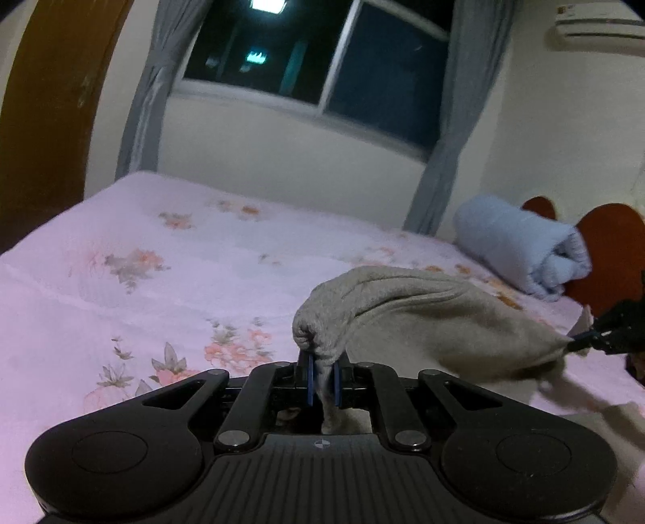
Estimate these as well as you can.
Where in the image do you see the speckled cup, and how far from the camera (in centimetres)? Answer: I don't see a speckled cup.
